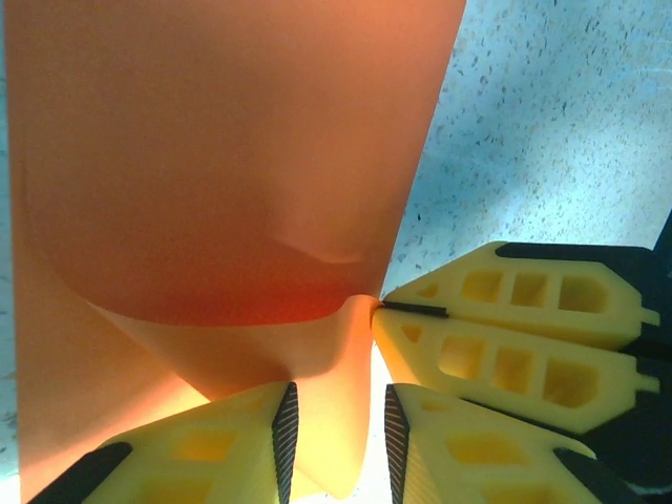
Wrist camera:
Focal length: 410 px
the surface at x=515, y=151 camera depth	0.165 m
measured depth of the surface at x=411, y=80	0.110 m
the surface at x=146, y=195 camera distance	0.075 m
